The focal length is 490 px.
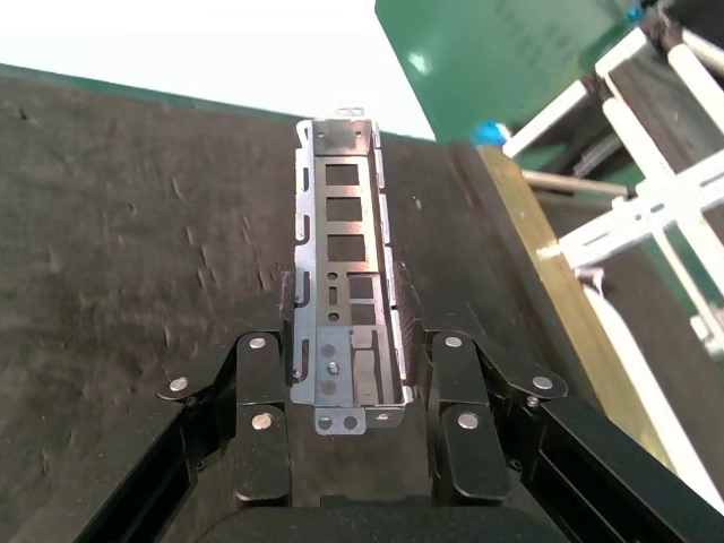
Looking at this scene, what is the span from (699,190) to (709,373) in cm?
124.1

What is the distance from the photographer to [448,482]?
0.085m

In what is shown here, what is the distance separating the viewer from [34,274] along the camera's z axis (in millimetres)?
152

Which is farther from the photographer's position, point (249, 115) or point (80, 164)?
point (249, 115)

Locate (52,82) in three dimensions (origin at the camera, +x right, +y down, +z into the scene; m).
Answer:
(-0.130, -0.080, 0.195)

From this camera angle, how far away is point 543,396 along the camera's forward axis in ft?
0.349

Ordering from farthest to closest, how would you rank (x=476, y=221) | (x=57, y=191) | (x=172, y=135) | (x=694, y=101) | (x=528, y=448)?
1. (x=694, y=101)
2. (x=476, y=221)
3. (x=172, y=135)
4. (x=57, y=191)
5. (x=528, y=448)

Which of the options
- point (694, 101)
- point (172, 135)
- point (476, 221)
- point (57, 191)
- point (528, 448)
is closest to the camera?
point (528, 448)

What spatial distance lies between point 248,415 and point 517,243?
26.8 cm

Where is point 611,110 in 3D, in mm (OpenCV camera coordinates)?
(448, -291, 932)

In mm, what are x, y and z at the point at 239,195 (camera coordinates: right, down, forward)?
(-56, -35, 222)

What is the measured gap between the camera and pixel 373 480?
0.191m

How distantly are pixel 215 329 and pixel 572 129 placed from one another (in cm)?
109.4

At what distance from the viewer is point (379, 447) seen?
0.200 metres

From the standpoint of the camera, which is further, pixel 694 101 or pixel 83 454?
pixel 694 101

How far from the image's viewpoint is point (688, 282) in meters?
1.609

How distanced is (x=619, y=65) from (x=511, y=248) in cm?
83.1

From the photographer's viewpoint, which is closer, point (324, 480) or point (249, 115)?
point (324, 480)

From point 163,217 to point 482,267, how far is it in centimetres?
18.7

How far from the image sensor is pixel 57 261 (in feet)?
0.522

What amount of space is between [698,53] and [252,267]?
102.6 centimetres

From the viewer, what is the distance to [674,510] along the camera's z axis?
8.0cm

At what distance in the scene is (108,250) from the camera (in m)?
0.171
